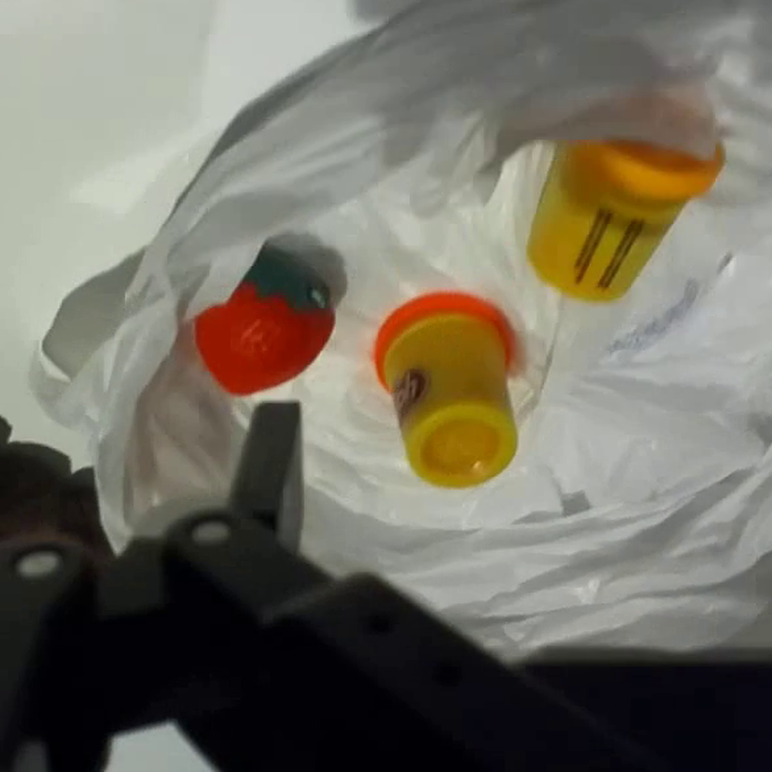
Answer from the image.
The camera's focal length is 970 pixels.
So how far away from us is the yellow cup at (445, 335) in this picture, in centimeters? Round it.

Estimated at 34cm.

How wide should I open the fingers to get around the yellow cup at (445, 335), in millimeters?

About 40mm.

